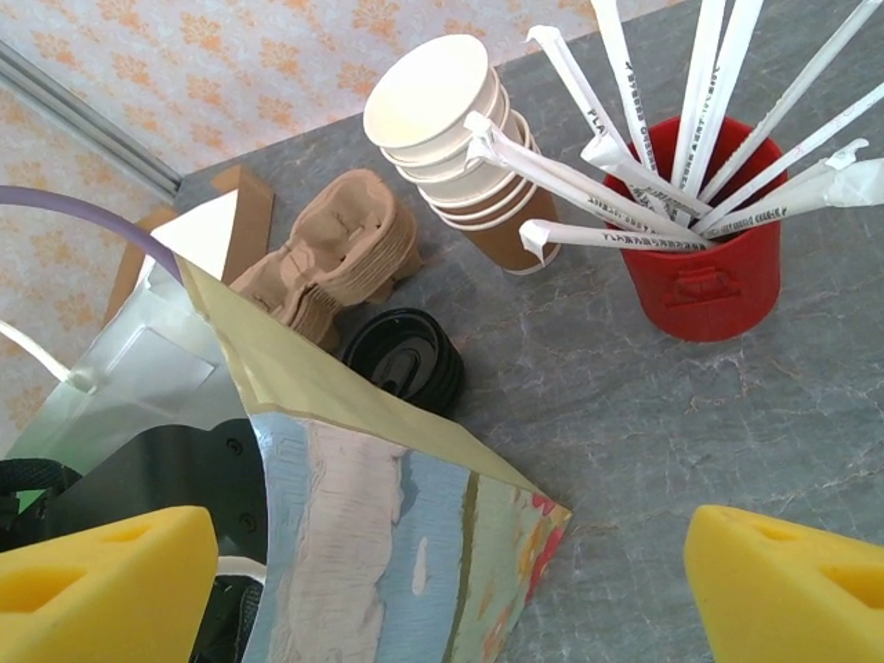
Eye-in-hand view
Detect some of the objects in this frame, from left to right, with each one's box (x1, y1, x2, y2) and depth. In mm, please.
- cardboard box: [104, 166, 273, 325], 635 mm
- black plastic cup lid: [343, 308, 464, 413], 436 mm
- stacked paper cup: [363, 35, 558, 273], 333 mm
- wrapped straw: [464, 112, 711, 246], 264 mm
- wrapped straw: [519, 220, 706, 262], 245 mm
- wrapped straw: [528, 25, 666, 214], 293 mm
- wrapped straw: [580, 135, 711, 217], 217 mm
- wrapped straw: [591, 0, 657, 173], 318 mm
- wrapped straw: [671, 0, 725, 185], 278 mm
- wrapped straw: [693, 83, 884, 233], 282 mm
- wrapped straw: [704, 159, 884, 239], 174 mm
- wrapped straw: [765, 138, 869, 199], 183 mm

